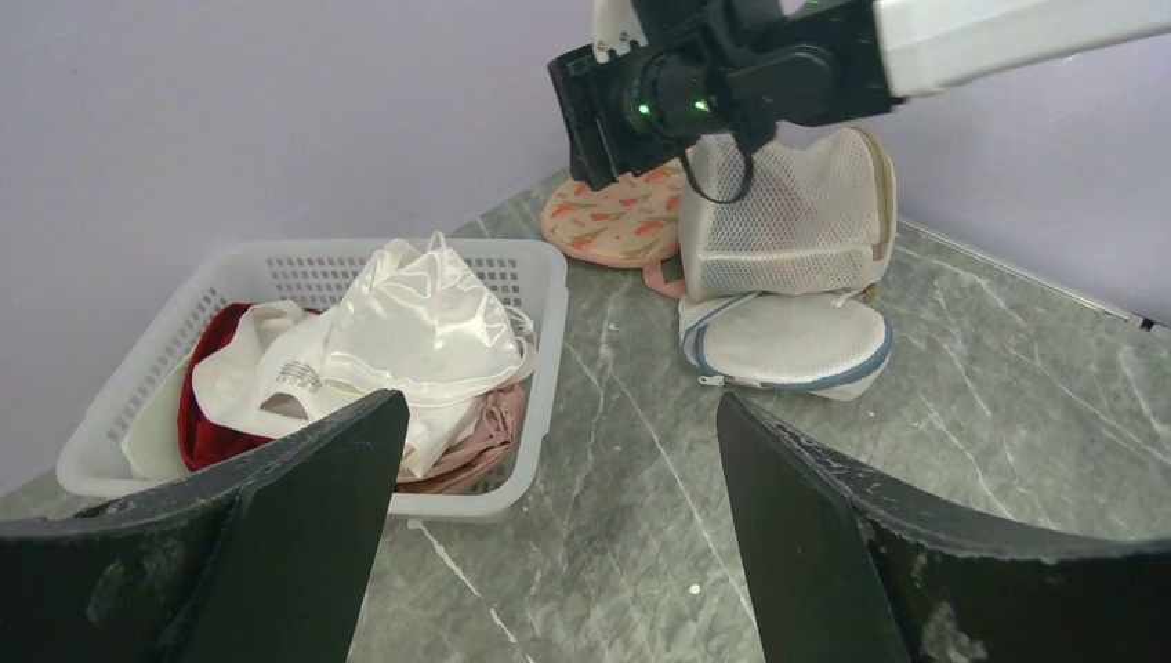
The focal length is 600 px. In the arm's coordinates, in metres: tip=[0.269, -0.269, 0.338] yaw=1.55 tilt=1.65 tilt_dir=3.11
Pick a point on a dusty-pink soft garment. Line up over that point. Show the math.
Dusty-pink soft garment: at (474, 456)
Where the gripper would land: below the picture
Gap right in the picture ≈ -0.100 m
Gap up in the picture ≈ 0.158 m
Picture right, in the arm's axes = (cos(yaw), sin(yaw)) = (cos(1.55), sin(1.55)) = (0.021, 1.000)
Picture up, in the arm's axes = (-sin(yaw), cos(yaw)) = (-1.000, 0.021)
Move = gap right × picture right + gap up × picture up = -0.100 × (0.021, 1.000) + 0.158 × (-1.000, 0.021) = (-0.160, -0.097) m
Target = tip + move = (0.269, -0.269) + (-0.160, -0.097) = (0.109, -0.366) m
Length of the move = √((-0.160)² + (-0.097)²) = 0.187 m
Lined up to begin with (within 0.02 m)? 0.187 ≥ 0.02, so no
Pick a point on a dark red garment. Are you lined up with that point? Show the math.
Dark red garment: at (213, 442)
Where the gripper would land: below the picture
Gap right in the picture ≈ -0.314 m
Gap up in the picture ≈ 0.173 m
Picture right, in the arm's axes = (cos(yaw), sin(yaw)) = (cos(1.55), sin(1.55)) = (0.021, 1.000)
Picture up, in the arm's axes = (-sin(yaw), cos(yaw)) = (-1.000, 0.021)
Move = gap right × picture right + gap up × picture up = -0.314 × (0.021, 1.000) + 0.173 × (-1.000, 0.021) = (-0.180, -0.310) m
Target = tip + move = (0.269, -0.269) + (-0.180, -0.310) = (0.089, -0.579) m
Length of the move = √((-0.180)² + (-0.310)²) = 0.358 m
Lined up (within 0.02 m)? 0.358 ≥ 0.02, so no
